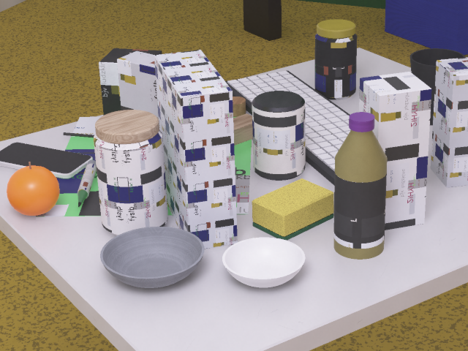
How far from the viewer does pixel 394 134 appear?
4.139ft

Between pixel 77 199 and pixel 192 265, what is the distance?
295 millimetres

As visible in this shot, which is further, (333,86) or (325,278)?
(333,86)

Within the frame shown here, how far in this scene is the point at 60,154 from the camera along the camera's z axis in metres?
1.539

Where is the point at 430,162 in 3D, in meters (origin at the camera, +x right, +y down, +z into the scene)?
(0.284, -0.019, 1.494)

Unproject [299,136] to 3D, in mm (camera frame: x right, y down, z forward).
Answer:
(91, -54, 1437)

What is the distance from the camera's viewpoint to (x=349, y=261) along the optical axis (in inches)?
49.23

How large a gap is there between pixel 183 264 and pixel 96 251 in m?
0.122

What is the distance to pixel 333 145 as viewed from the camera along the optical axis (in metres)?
1.521

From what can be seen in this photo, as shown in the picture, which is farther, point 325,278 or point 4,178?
point 4,178

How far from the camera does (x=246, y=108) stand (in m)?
1.688

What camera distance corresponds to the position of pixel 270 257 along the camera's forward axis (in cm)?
124.8

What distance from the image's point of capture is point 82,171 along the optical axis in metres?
1.503

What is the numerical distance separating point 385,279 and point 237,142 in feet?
1.427

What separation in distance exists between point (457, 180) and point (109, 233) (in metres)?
0.480

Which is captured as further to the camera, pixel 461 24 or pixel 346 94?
pixel 461 24

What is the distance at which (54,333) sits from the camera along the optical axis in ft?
8.157
